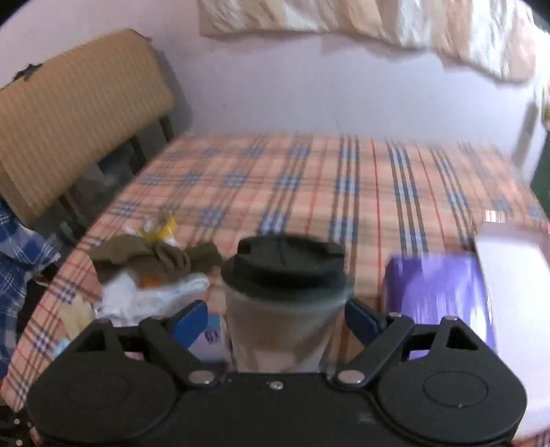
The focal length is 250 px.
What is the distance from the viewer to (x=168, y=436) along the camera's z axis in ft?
0.116

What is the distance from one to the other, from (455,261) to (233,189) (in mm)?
361

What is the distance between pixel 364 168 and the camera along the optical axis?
441 millimetres

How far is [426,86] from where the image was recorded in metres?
0.688

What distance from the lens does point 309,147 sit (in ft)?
1.690

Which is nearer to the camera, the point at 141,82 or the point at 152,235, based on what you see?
the point at 152,235

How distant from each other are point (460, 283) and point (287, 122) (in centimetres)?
99.5

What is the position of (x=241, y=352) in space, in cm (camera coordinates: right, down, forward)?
(-1.9, 6.0, 12.9)

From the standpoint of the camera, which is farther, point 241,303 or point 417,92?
point 417,92

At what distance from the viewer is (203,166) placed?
1.680 ft

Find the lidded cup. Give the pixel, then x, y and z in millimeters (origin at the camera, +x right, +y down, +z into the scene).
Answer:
(285, 303), at (4, 28, 111)

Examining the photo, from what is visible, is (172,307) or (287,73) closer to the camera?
(172,307)

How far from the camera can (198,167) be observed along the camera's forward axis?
515 mm

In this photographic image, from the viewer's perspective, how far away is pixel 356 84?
2.599 ft

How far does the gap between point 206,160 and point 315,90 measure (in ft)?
1.994

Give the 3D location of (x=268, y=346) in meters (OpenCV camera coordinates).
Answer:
(-0.004, 0.052, 0.120)

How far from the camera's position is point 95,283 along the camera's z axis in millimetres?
329

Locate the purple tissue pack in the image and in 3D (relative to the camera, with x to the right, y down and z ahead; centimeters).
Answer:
(437,296), at (13.3, 4.6, 17.9)

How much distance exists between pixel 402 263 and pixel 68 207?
1393 millimetres
